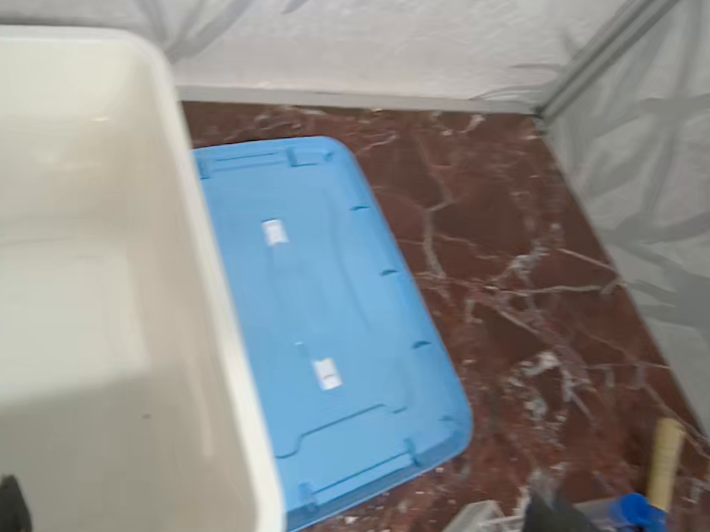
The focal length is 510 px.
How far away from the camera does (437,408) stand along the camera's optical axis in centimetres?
51.2

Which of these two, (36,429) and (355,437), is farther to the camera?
(355,437)

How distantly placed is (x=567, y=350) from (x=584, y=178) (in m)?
0.319

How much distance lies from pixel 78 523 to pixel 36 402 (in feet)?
0.281

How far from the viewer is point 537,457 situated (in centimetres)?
54.8

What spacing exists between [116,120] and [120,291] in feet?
0.462

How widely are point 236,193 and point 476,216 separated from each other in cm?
30.5

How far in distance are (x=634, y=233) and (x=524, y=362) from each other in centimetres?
31.5

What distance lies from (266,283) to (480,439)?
0.246 meters

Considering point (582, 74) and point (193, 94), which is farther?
point (582, 74)

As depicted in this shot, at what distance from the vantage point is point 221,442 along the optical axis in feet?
0.910

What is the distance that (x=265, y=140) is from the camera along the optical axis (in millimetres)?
569

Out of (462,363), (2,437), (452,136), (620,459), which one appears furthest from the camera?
(452,136)

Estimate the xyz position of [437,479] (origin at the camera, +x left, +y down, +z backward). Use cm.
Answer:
(-6.8, 17.6, -49.0)

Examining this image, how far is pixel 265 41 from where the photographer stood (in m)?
0.567

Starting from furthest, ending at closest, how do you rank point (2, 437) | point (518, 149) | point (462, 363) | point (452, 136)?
1. point (518, 149)
2. point (452, 136)
3. point (462, 363)
4. point (2, 437)

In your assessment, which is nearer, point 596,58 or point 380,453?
point 380,453

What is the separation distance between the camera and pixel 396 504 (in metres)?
0.462

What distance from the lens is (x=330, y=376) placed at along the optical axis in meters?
0.476

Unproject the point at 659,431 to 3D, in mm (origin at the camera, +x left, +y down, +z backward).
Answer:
(-304, 155, -601)

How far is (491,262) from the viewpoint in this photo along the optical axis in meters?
0.638

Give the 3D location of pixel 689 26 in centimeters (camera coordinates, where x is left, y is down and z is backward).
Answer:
(-40.8, -28.3, -70.1)

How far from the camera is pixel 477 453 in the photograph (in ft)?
1.706
